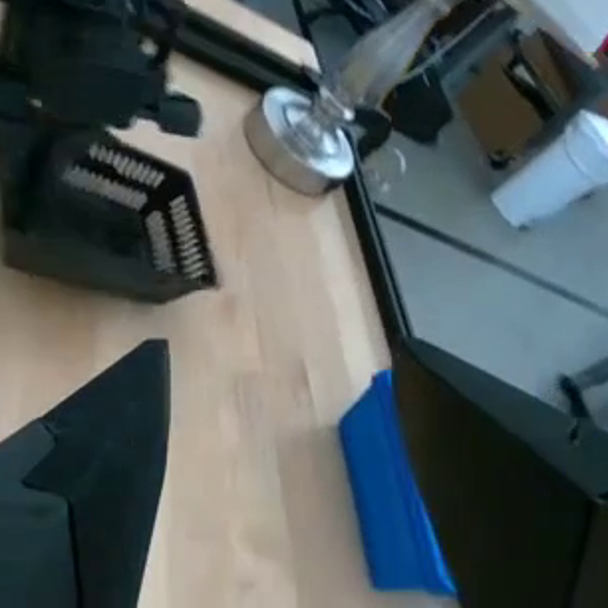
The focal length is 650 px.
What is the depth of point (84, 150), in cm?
35.5
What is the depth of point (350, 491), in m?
0.48
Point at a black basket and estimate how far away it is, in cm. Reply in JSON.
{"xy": [122, 193], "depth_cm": 48.7}
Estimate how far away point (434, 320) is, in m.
2.30
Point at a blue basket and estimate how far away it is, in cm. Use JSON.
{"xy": [400, 541], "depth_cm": 41.9}
